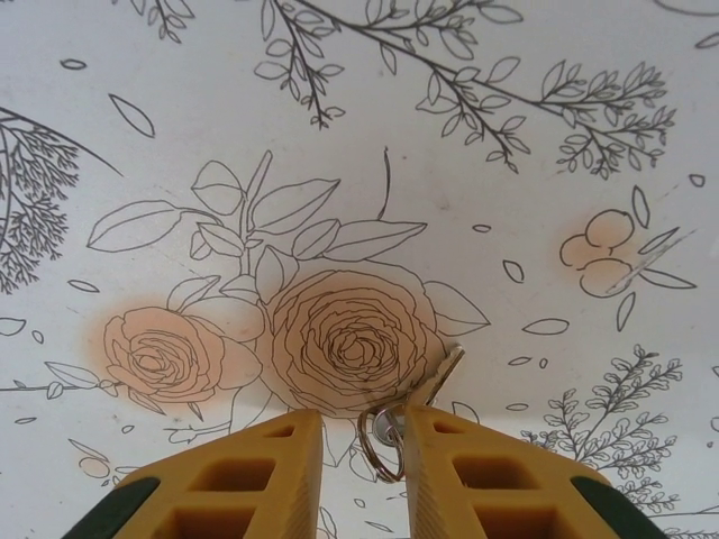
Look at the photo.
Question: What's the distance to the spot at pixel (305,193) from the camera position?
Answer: Around 0.079 m.

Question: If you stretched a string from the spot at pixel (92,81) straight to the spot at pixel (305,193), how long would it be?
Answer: Around 0.039 m.

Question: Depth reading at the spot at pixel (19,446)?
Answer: Around 0.111 m.

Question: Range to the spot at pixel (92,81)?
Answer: Around 0.072 m.

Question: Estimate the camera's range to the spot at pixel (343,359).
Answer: Around 0.095 m.

